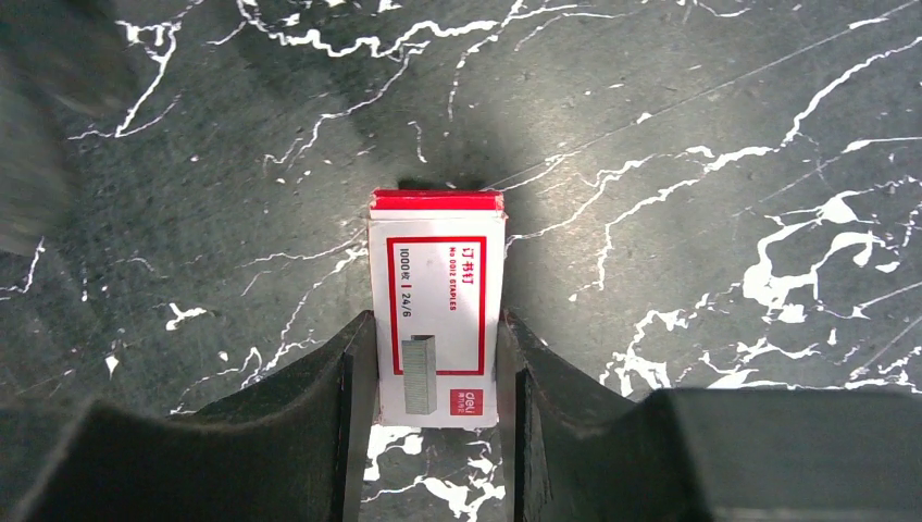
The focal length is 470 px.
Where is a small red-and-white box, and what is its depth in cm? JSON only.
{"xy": [436, 228], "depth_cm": 12.5}
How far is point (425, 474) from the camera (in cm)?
17.0
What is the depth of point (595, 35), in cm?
13.7
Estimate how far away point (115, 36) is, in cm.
14.6
